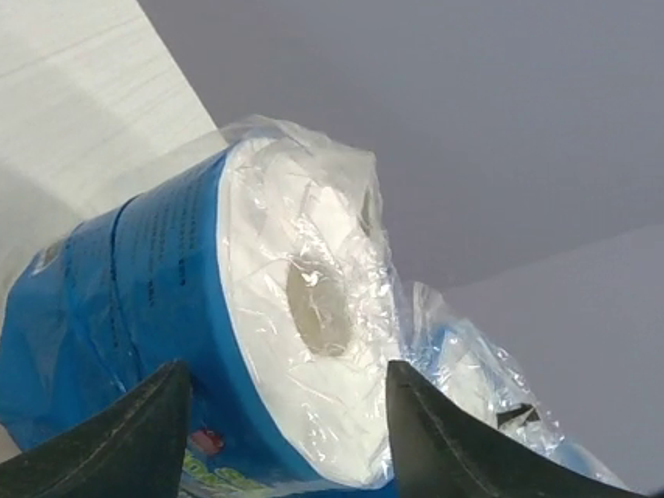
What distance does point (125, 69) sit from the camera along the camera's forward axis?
0.305 metres

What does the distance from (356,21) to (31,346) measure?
0.334m

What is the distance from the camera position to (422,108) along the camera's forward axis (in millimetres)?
488

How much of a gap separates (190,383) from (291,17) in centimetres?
35.1

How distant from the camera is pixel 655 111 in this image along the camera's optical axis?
18.84 inches

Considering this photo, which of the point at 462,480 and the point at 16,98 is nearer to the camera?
the point at 462,480

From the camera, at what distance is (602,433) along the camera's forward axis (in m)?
0.504

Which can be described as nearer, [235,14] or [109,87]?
[109,87]

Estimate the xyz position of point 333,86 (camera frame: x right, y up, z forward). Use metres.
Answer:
(0.001, 0.124, 0.477)

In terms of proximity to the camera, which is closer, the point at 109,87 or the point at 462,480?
the point at 462,480

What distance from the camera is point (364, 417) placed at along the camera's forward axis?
0.578 ft

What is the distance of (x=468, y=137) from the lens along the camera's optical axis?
50.9 centimetres

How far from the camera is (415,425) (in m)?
0.102

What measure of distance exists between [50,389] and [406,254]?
0.488 meters

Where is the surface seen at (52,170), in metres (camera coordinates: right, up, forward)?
(-0.115, 0.032, 0.249)

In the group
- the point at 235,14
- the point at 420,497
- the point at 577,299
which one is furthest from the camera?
the point at 577,299

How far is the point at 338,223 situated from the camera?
19.0 cm

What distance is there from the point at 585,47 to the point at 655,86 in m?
0.067

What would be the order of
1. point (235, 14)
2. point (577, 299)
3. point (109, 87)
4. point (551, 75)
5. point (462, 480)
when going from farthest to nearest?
point (577, 299)
point (551, 75)
point (235, 14)
point (109, 87)
point (462, 480)

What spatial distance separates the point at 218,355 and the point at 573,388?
1.513 ft

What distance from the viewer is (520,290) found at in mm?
611

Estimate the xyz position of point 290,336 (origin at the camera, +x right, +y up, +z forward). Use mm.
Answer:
(-11, -24, 162)

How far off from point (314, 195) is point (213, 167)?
34 mm
